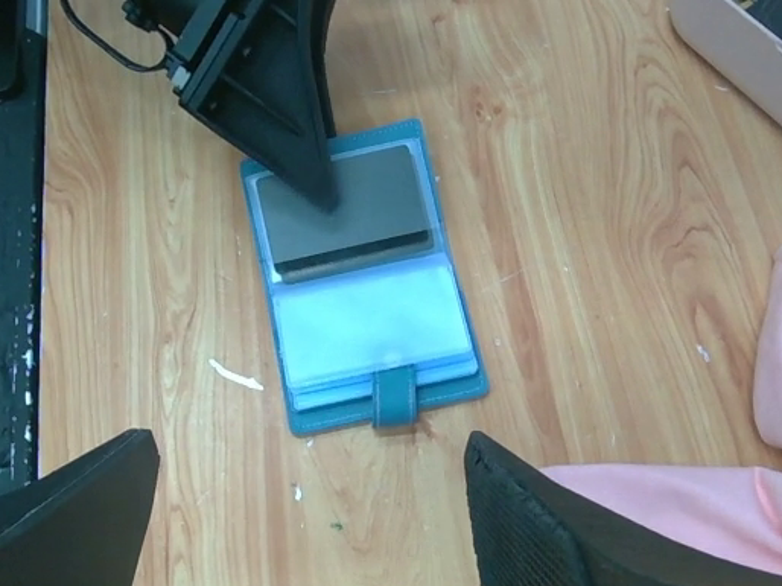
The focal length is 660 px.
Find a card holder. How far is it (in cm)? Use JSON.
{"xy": [373, 334], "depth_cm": 33.5}
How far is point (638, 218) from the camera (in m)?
0.358
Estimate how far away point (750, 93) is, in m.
0.364
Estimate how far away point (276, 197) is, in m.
0.362
